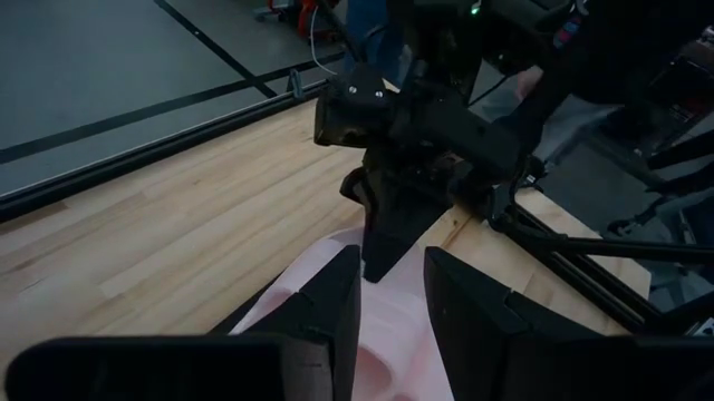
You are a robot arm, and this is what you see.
What's the range from the camera to the spot at <117, 17>, in metres? Just the number.
2.28
Estimate the distance between the camera and the spot at <99, 77>. (in metres) Just the number.
1.89
Let me know the depth of the spot at <325, 280>. (in metres) Just the number.
0.08
Of the spot at <45, 167> and the spot at <588, 311>, which is a longer way from the camera?
spot at <45, 167>
